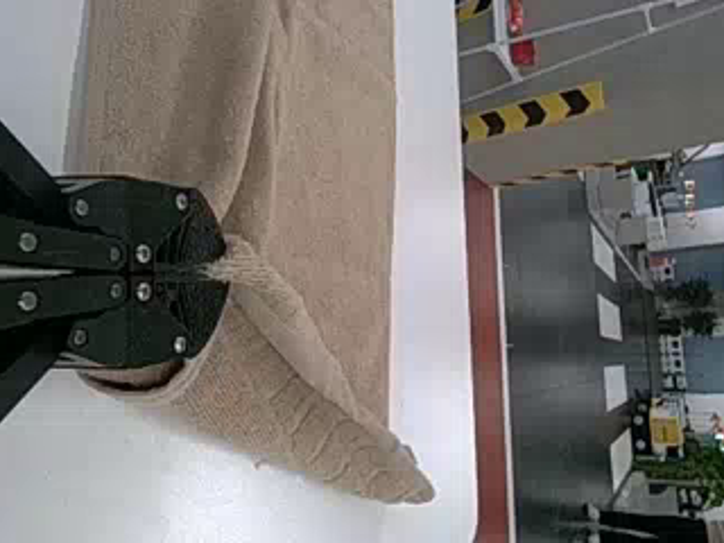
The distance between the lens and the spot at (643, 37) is 1872mm.
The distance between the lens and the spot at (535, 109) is 2168mm.
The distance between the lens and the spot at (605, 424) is 5698mm.
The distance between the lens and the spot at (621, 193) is 6450mm.
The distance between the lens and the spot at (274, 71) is 315mm.
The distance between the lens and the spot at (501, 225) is 3247mm.
